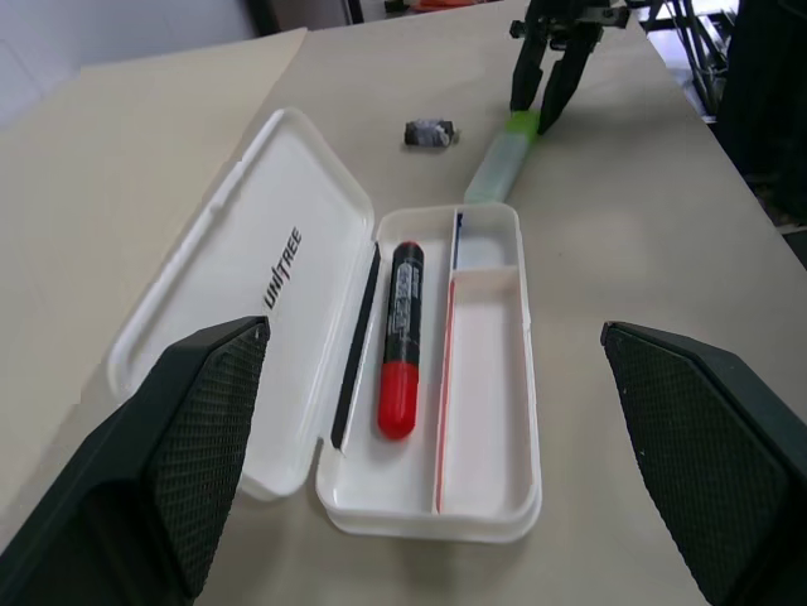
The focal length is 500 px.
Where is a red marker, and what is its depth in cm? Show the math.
Pixel: (401, 346)
Endpoints: (386, 339), (419, 341)
Size in the image = √((419 - 386)² + (341 - 339)²) = 33 px
True size ≈ 1.6 cm
Depth = focal length × true size / size in the image = 500 × 1.6 / 33 = 24.2 cm
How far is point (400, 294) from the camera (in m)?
0.255
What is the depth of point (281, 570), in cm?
18.3
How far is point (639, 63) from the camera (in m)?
0.429
